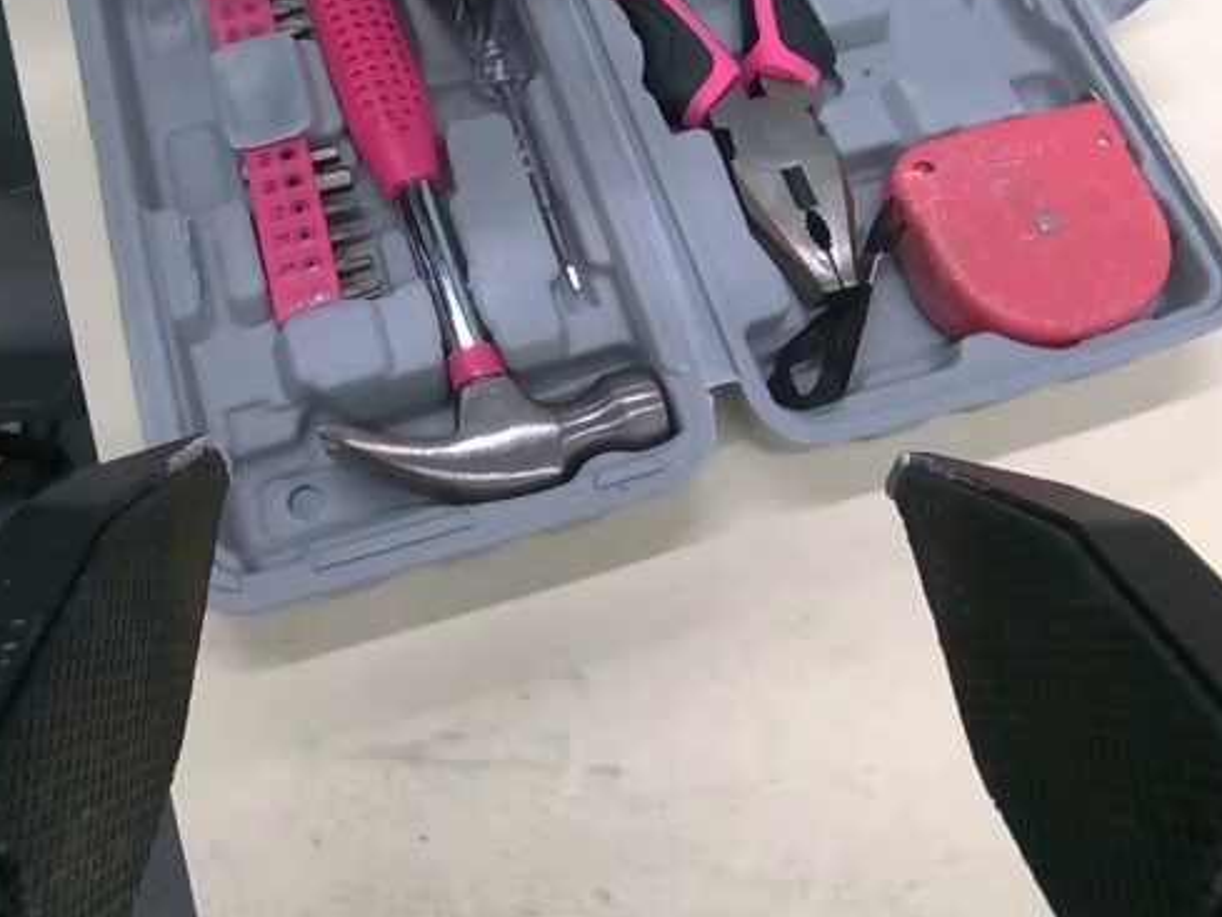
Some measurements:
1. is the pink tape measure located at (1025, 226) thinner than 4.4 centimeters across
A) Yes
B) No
B)
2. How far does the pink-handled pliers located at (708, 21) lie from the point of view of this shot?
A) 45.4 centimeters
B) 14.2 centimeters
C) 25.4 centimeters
C)
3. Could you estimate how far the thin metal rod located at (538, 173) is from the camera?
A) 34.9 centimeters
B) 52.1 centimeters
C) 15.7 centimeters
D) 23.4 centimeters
D)
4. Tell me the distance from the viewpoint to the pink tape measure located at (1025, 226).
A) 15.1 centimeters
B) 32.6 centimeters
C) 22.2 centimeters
C)
